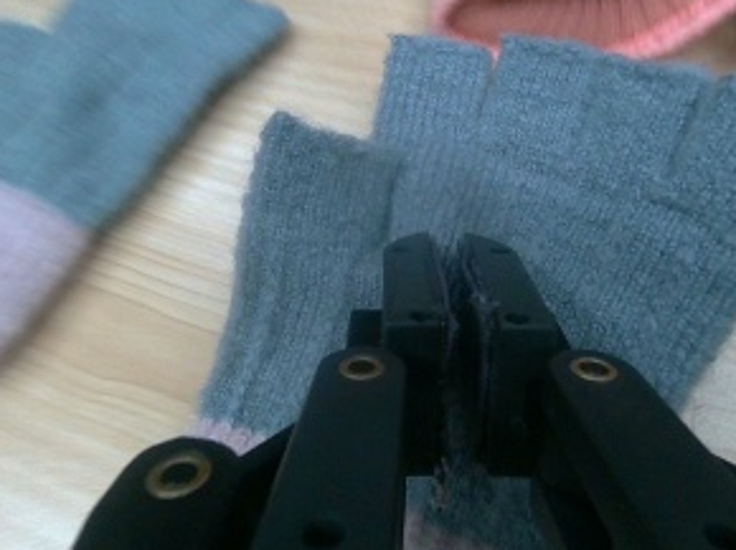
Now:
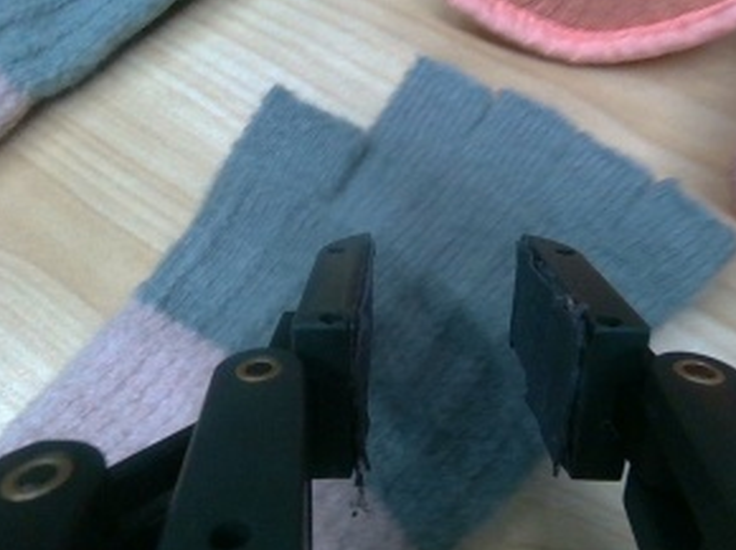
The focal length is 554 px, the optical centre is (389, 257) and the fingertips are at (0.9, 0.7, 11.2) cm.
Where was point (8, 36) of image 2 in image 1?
[64, 181]
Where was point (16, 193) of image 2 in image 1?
[101, 324]
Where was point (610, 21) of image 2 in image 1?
[597, 45]
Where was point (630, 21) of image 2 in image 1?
[613, 42]
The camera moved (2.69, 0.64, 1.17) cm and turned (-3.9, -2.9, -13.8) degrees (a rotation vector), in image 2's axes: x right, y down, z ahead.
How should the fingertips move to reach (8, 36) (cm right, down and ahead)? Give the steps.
Same point in image 1: (64, 181)
Lens distortion: small
Corrected for the turn = (64, 181) rotated by (3.9, 2.9, 13.8) degrees = (127, 73)
Shift in x = 127 - 8 = 119 px
Pixels from centre = 127 - 389 = -262 px
Depth = (focal length * move right - pixels from centre * move ahead) / shift = (554 * 2.69 - (-262) * 1.17) / 119 = (1490.26 - (-306.54)) / 119 = 1796.8 / 119 = 15.1 cm
Right of the camera = (x - centre x) * depth / focal length = (8 - 389) * 15.1 / 554 = -10.4 cm
Down from the camera = (y - centre y) * depth / focal length = (36 - 257) * 15.1 / 554 = -6.0 cm
From the fingertips = (right, down, depth) - fingertips = (-10.4, -6.0, 15.1) - (0.9, 0.7, 11.2) = (-11.3, -6.7, 3.9) cm
Between the fingers? no
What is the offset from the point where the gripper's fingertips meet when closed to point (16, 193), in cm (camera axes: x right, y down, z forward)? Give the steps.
Same point in image 1: (101, 324)
Lens distortion: small
Corrected for the turn = (101, 324) rotated by (3.9, 2.9, 13.8) degrees = (133, 220)
Shift in x = 133 - 16 = 117 px
Pixels from centre = 133 - 389 = -256 px
Depth = (focal length * move right - pixels from centre * move ahead) / shift = (554 * 2.69 - (-256) * 1.17) / 117 = (1490.26 - (-299.52)) / 117 = 1789.78 / 117 = 15.3 cm
Right of the camera = (x - centre x) * depth / focal length = (16 - 389) * 15.3 / 554 = -10.3 cm
Down from the camera = (y - centre y) * depth / focal length = (193 - 257) * 15.3 / 554 = -1.8 cm
From the fingertips = (right, down, depth) - fingertips = (-10.3, -1.8, 15.3) - (0.9, 0.7, 11.2) = (-11.2, -2.5, 4.1) cm
Between the fingers? no
